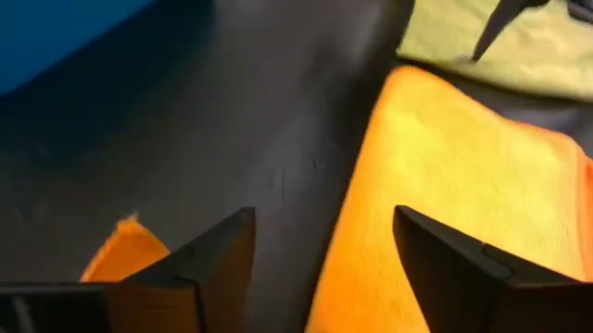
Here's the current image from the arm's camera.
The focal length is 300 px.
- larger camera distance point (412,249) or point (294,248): Point (294,248)
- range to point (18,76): 7 inches
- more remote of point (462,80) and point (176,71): Point (462,80)
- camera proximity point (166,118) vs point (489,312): Point (489,312)
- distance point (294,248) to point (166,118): 4 inches
